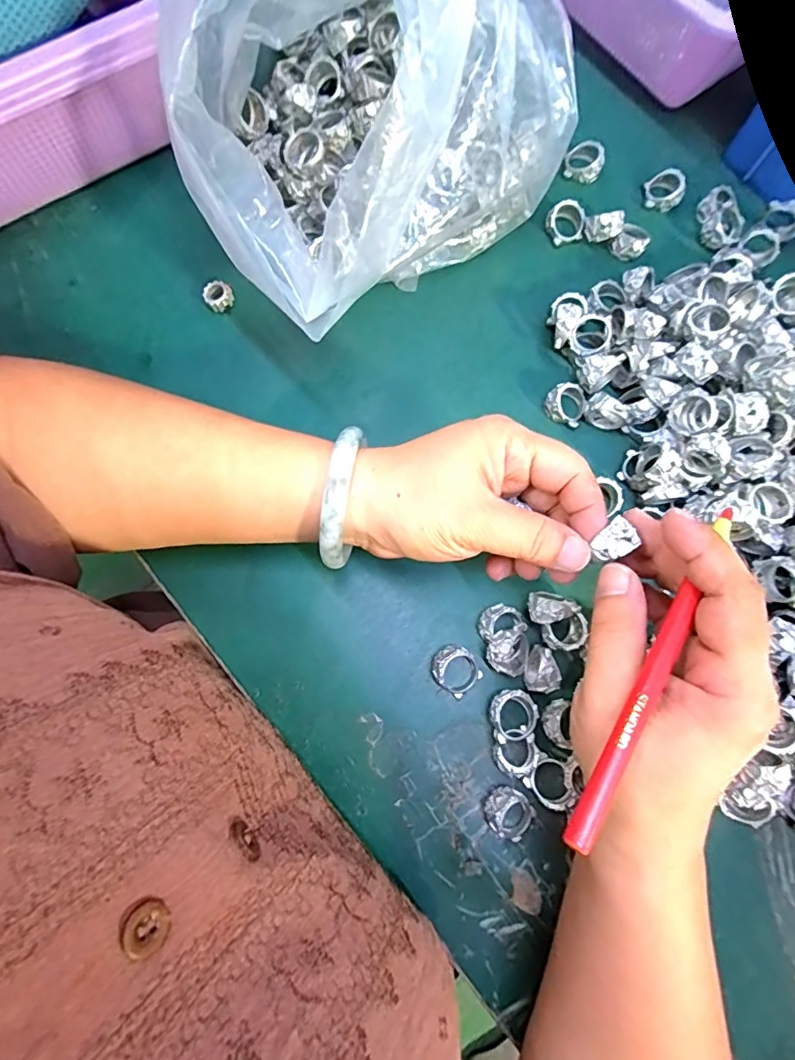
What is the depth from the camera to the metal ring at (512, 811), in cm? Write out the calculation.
Edges: (486, 797), (528, 830)
Physical size parallel to the image plane ~ 2.7 cm
Size in pixels = sqrt((528 - 486)**2 + (830 - 797)**2) = 53 px
Focal length ~ 520 px
Depth = focal length * physical size / size in pixels = 520 * 2.7 / 53 = 26.5 cm
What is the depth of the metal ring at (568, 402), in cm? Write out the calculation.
Edges: (574, 382), (558, 423)
Physical size parallel to the image plane ~ 2.7 cm
Size in pixels = sqrt((574 - 558)**2 + (423 - 382)**2) = 44 px
Depth = focal length * physical size / size in pixels = 520 * 2.7 / 44 = 31.9 cm
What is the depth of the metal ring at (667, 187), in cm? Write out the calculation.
Edges: (664, 169), (664, 213)
Physical size parallel to the image plane ~ 3.0 cm
Size in pixels = 213 - 169 = 44 px
Depth = focal length * physical size / size in pixels = 520 * 3.0 / 44 = 35.5 cm
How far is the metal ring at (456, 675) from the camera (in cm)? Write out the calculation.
Edges: (436, 652), (472, 687)
Physical size parallel to the image plane ~ 2.7 cm
Size in pixels = sqrt((472 - 436)**2 + (687 - 652)**2) = 50 px
Depth = focal length * physical size / size in pixels = 520 * 2.7 / 50 = 28.1 cm
